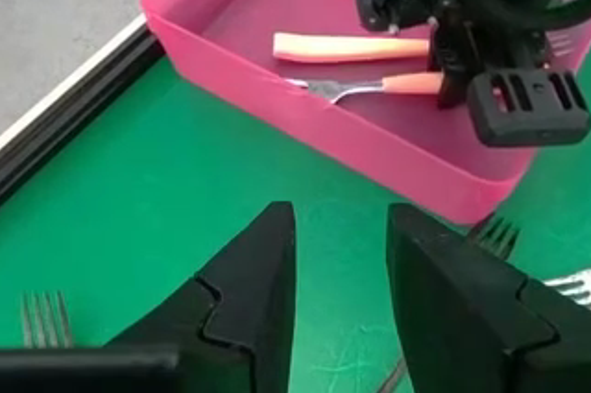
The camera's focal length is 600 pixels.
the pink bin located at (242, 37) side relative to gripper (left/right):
left
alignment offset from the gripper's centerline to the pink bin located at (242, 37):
42 mm to the left and 34 mm down
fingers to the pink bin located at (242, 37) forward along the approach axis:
339 mm
